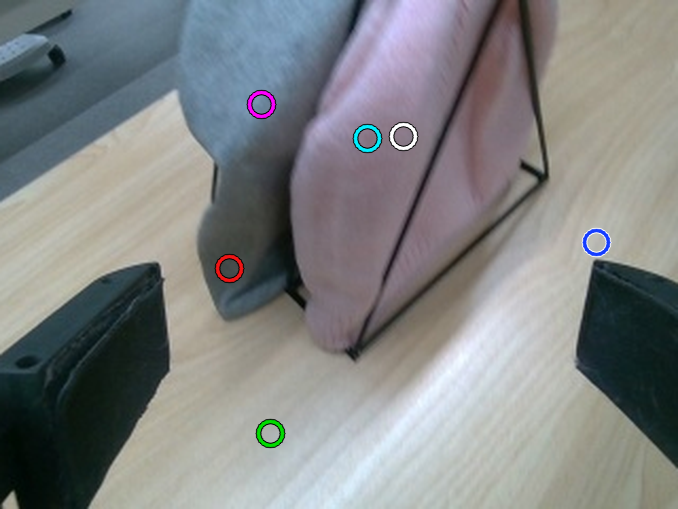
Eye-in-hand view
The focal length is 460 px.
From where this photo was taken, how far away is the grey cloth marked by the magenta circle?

Its depth is about 19.0 cm.

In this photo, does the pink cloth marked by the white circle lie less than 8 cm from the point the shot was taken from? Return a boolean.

false

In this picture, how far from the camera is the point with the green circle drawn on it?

Estimated at 25.5 cm.

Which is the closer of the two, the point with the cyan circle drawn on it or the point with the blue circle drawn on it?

Closer: the point with the cyan circle drawn on it

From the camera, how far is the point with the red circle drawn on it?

I'd say 26.4 cm.

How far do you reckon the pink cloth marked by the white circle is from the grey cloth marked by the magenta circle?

They're about 6.0 cm apart.

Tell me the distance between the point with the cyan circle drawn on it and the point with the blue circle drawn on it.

roughly 19.8 cm

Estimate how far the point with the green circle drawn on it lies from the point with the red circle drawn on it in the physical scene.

My estimate is 9.6 cm.

